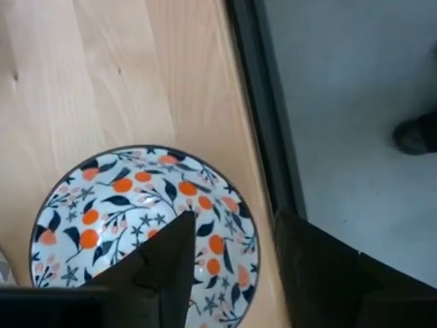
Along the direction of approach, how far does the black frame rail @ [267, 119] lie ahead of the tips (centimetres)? 12.7 centimetres.
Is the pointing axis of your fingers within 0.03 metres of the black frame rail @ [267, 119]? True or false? False.
